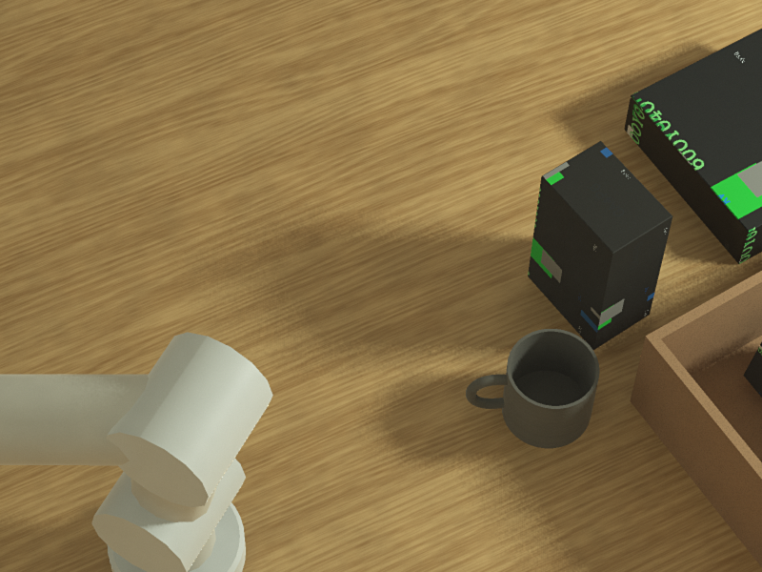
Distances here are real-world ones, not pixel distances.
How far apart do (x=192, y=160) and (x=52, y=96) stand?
0.169 metres

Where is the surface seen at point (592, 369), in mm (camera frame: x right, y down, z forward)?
(195, 77, 1887)

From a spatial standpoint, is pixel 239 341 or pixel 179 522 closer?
pixel 179 522

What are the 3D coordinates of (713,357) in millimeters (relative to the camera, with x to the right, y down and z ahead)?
(316, 67, 1947)

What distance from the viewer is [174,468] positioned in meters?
1.556

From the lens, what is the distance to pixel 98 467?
74.56 inches

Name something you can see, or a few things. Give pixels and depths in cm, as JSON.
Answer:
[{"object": "box", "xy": [597, 244], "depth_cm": 184.1}]

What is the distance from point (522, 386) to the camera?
1.941m

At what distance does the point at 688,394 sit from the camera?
1815 mm

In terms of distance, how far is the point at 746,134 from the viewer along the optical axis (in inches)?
80.11

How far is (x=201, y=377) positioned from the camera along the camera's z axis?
1570 mm

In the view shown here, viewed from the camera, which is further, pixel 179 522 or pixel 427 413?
pixel 427 413

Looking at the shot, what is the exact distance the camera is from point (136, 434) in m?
1.545

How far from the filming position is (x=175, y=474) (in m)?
1.564

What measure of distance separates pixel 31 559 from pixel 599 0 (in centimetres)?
85.6

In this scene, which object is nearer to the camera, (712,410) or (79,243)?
(712,410)

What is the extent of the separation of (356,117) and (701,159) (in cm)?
35.7

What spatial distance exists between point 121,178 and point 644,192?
0.542 m
